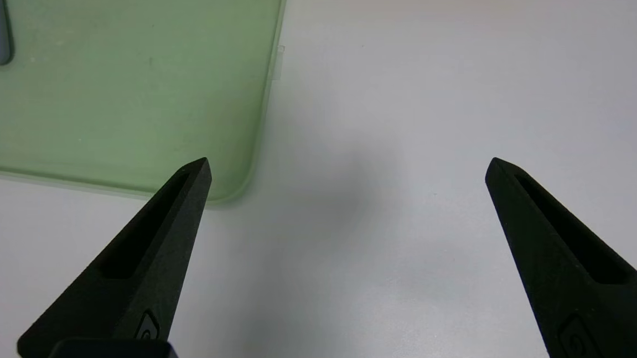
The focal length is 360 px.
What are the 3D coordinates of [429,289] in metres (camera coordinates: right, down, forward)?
(0.079, 0.079, 0.256)

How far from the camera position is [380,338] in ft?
0.826

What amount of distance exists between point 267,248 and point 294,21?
7.49 inches

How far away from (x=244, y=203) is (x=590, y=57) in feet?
0.966

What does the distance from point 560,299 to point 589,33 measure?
30.4 centimetres

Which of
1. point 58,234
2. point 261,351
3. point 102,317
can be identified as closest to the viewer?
point 102,317

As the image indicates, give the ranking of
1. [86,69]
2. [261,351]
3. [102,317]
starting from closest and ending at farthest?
[102,317] → [261,351] → [86,69]

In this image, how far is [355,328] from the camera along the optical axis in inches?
10.00

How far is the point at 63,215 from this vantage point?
0.932ft

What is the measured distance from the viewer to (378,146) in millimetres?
279

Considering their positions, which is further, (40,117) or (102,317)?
(40,117)

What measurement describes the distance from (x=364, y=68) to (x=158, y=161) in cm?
18.2

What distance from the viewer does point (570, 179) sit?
0.870 ft

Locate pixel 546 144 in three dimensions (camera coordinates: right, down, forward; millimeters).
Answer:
(173, -26, 271)

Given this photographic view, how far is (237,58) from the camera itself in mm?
300

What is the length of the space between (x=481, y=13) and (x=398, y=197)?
0.169 meters

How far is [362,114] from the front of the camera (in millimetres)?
285

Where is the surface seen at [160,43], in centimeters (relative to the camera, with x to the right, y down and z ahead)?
(-13.5, -11.6, 30.7)

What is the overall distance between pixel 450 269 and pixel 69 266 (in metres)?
0.290

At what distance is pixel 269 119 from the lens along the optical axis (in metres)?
0.289

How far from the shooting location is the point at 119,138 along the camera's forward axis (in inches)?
11.51

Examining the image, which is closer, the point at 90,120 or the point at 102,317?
the point at 102,317
